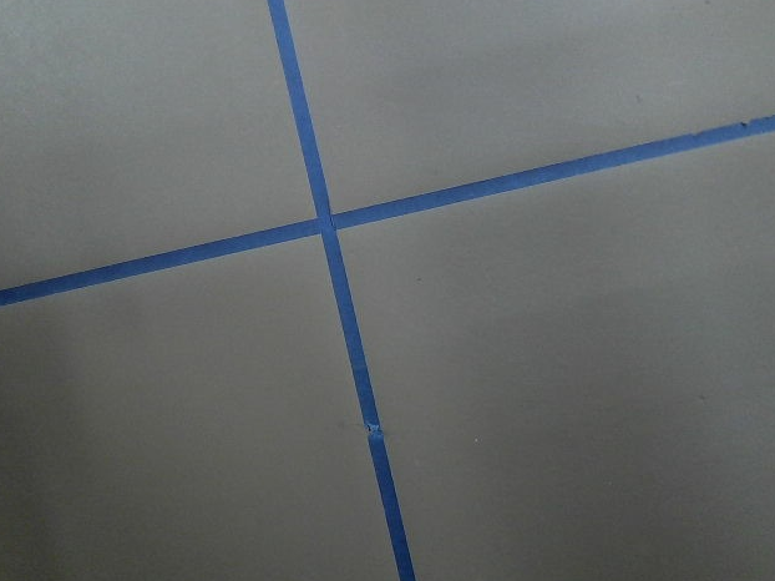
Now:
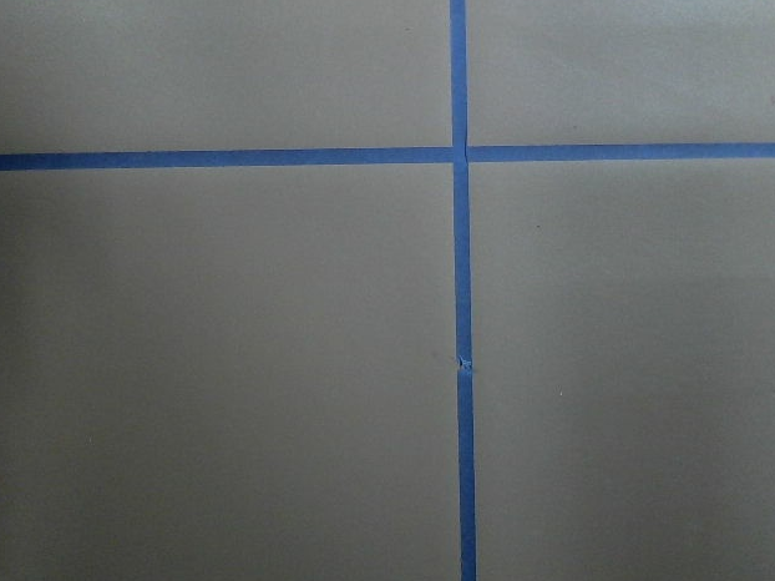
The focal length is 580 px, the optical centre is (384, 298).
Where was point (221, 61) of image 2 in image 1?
[81, 184]
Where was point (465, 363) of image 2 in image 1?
[373, 427]
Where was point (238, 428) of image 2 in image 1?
[169, 529]
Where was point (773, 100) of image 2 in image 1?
[637, 99]
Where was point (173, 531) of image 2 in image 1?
out of view
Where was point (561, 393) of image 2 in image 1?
[475, 439]
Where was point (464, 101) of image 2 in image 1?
[319, 171]
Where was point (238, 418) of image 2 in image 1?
[167, 519]
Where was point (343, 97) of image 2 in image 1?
[202, 193]
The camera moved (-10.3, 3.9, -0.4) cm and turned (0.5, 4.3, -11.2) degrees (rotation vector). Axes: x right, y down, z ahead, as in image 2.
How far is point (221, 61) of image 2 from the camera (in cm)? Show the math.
In image 1: (81, 184)
Lens distortion: small
Corrected for the turn = (81, 184) rotated by (-0.5, -4.3, 11.2) degrees = (53, 121)
Shift in x = 53 - 221 = -168 px
Pixels from centre = 53 - 384 = -331 px
Depth = (focal length * move right - pixels from centre * move ahead) / shift = (580 * (-10.3) - (-331) * (-0.4)) / (-168) = (-5974 - 132.4) / (-168) = -6106.4 / (-168) = 36.3 cm
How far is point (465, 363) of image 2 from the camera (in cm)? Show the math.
In image 1: (373, 427)
Lens distortion: small
Corrected for the turn = (373, 427) rotated by (-0.5, -4.3, 11.2) degrees = (304, 424)
Shift in x = 304 - 465 = -161 px
Pixels from centre = 304 - 384 = -80 px
Depth = (focal length * move right - pixels from centre * move ahead) / shift = (580 * (-10.3) - (-80) * (-0.4)) / (-161) = (-5974 - 32) / (-161) = -6006 / (-161) = 37.3 cm
